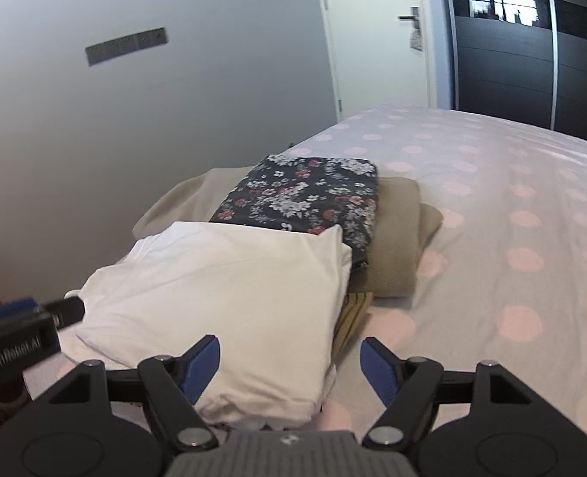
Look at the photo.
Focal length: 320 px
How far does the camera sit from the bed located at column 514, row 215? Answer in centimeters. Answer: About 52.7 centimeters.
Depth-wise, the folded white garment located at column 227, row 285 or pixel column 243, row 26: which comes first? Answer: The folded white garment located at column 227, row 285.
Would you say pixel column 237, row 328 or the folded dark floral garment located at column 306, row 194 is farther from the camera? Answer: The folded dark floral garment located at column 306, row 194.
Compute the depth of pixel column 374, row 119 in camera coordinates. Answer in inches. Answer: About 46.4 inches.
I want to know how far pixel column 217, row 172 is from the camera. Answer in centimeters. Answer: About 67.6 centimeters.
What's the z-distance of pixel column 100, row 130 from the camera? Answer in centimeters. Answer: About 117.8 centimeters.
